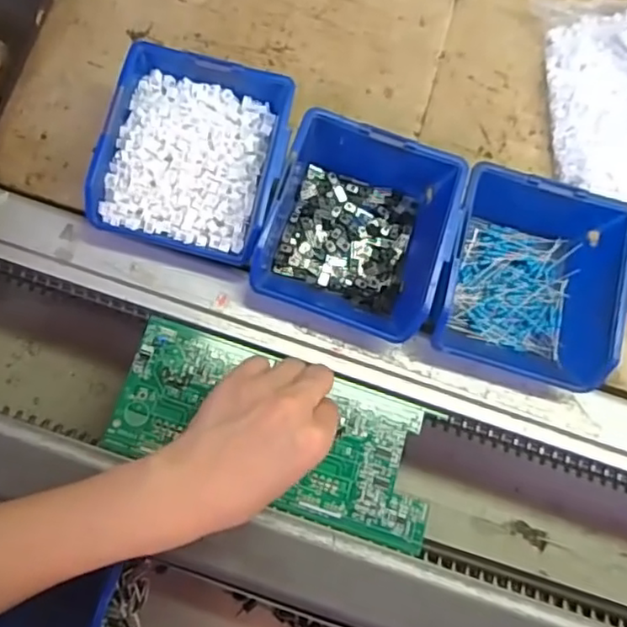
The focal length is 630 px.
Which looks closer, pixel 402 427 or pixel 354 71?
pixel 402 427

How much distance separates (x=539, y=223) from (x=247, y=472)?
11.58 inches

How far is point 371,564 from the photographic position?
16.18 inches

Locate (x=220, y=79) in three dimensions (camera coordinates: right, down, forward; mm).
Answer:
(-67, -166, 432)

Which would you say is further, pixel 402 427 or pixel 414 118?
pixel 414 118

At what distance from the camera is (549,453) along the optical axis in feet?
1.535

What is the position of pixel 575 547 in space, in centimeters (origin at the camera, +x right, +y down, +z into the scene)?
(20.9, 18.9, 55.0)

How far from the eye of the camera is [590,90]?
20.24 inches

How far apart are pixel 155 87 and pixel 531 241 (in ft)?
0.988

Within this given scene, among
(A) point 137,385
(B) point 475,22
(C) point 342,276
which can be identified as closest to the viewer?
(A) point 137,385

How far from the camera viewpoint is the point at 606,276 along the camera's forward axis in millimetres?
450

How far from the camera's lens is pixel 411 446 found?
550 millimetres

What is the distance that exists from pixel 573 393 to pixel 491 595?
0.146 m

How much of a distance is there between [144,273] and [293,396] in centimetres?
14.7

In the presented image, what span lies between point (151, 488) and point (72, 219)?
0.207 meters

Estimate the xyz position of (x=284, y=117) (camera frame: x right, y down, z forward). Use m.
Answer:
(-0.022, -0.134, 0.420)

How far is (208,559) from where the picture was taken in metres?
0.384

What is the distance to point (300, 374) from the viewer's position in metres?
0.381

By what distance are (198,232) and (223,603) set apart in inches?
10.04

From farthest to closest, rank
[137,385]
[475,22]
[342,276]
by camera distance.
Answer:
1. [475,22]
2. [342,276]
3. [137,385]

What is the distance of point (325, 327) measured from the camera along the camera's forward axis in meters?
0.444

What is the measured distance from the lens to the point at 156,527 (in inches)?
12.77

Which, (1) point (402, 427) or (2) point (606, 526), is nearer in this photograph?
(1) point (402, 427)
